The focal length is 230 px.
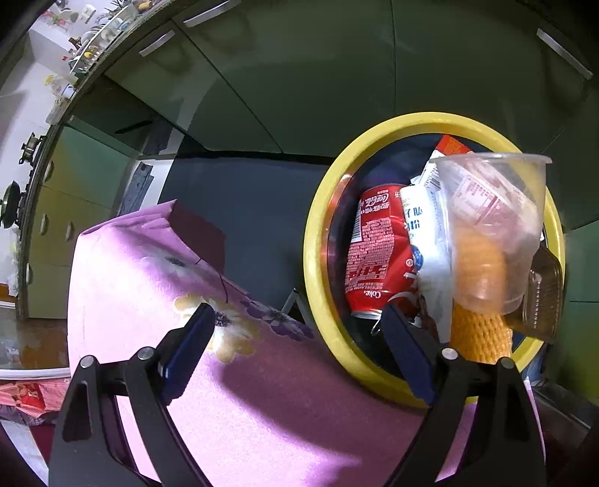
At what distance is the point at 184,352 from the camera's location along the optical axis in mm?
75

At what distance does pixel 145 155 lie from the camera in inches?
48.93

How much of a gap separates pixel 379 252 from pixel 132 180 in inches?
72.82

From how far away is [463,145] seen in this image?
0.141 m

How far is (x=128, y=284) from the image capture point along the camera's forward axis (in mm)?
152

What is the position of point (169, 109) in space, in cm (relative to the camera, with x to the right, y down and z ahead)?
(-46.5, -49.3, 63.3)

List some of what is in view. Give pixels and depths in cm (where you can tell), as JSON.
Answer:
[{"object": "bin", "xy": [318, 240], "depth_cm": 15.5}, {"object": "red-and-white box", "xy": [449, 148], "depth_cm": 14.1}, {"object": "clear cup", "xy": [494, 225]}, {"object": "white wrapper", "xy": [423, 240], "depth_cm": 14.1}, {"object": "pink cloth", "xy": [187, 300], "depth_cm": 14.7}]

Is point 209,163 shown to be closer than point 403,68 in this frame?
No

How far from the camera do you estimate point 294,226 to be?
906mm

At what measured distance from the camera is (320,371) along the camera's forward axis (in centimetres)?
14.0

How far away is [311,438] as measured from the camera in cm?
9.6

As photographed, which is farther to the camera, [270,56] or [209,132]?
[209,132]

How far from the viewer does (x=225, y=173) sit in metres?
1.054

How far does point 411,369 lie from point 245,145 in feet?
3.164

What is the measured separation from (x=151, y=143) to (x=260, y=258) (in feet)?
3.019

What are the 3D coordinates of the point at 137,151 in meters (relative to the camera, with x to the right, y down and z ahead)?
(-1.076, -0.631, 1.181)

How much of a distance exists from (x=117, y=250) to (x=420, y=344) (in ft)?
0.782

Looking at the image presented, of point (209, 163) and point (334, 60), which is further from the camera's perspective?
point (209, 163)
